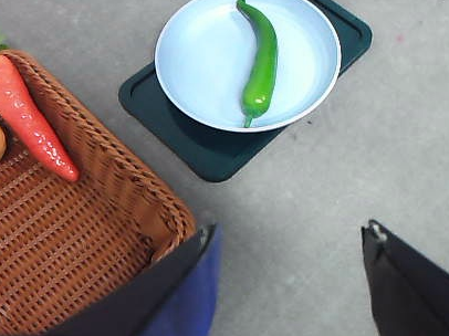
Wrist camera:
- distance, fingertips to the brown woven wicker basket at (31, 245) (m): 0.400
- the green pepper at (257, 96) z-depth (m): 0.513
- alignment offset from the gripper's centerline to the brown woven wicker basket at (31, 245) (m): left by 0.234 and down by 0.177
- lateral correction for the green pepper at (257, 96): left
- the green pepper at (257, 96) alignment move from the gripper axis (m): left by 0.037 and down by 0.069
